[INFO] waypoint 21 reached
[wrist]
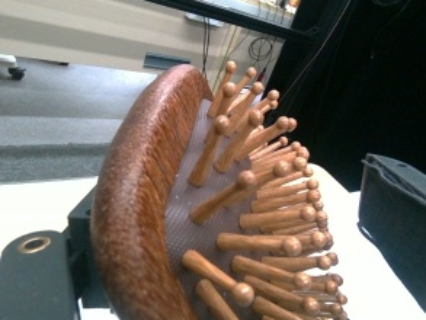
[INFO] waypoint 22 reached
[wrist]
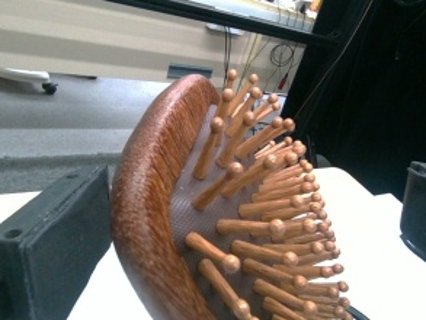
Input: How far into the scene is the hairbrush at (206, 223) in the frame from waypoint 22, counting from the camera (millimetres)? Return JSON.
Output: {"estimate_mm": 94}
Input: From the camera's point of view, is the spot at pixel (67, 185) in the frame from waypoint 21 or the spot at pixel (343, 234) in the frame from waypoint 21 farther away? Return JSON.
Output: {"estimate": "spot at pixel (343, 234) in the frame from waypoint 21"}
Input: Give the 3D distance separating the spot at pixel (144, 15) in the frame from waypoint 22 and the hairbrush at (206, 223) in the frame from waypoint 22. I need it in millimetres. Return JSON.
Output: {"estimate_mm": 1239}
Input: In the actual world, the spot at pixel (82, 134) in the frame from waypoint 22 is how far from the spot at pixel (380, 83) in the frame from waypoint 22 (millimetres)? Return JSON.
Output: {"estimate_mm": 1337}
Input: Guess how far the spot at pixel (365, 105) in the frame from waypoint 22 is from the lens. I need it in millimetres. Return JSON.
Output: {"estimate_mm": 1358}
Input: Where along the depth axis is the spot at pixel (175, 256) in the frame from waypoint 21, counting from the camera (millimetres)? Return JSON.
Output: {"estimate_mm": 75}
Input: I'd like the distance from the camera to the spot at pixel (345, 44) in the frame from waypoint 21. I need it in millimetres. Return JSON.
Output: {"estimate_mm": 1242}
